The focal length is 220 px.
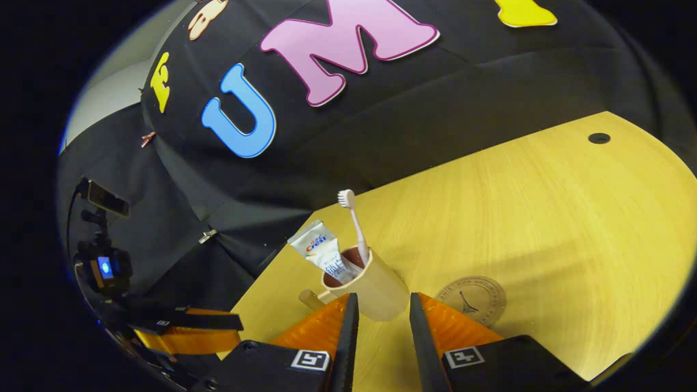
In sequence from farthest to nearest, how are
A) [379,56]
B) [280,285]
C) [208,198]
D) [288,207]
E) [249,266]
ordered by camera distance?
[249,266] → [208,198] → [288,207] → [280,285] → [379,56]

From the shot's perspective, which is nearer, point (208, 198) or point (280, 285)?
point (280, 285)

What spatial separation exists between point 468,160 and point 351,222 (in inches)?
14.42

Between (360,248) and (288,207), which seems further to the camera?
(288,207)

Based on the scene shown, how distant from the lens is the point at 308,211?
856 mm

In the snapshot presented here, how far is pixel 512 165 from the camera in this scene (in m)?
0.35

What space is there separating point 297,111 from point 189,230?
91.7 centimetres

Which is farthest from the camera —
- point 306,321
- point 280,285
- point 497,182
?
point 280,285

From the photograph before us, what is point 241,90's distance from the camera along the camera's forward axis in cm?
53.6

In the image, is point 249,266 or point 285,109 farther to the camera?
point 249,266

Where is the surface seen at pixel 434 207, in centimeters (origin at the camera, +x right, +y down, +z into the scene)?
(17.5, 2.6, 42.4)

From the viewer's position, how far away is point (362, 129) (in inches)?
21.59

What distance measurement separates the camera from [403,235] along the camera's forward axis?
0.41 metres

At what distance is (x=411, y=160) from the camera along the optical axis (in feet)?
1.91

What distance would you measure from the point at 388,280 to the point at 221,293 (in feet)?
3.50

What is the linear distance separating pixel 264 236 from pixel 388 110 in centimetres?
85.9

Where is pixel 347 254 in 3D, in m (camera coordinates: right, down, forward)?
(-0.002, 0.086, 0.278)

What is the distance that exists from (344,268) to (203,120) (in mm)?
803

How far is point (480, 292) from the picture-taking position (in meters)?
0.20

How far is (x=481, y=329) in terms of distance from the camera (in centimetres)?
7.7

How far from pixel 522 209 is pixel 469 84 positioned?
1.084 feet

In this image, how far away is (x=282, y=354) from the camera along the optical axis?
65mm

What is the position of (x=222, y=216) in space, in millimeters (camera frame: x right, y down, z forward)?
(-653, 111, 994)
